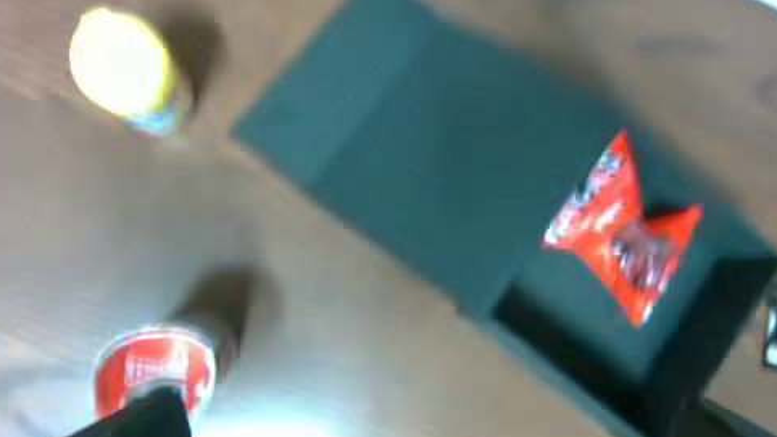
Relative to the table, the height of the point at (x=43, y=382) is 0mm.
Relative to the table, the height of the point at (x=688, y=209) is 50mm.
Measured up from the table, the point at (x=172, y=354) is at 88mm.
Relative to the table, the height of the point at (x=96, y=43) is 113mm.
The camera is 446mm above the table.
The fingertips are 351mm off the table.
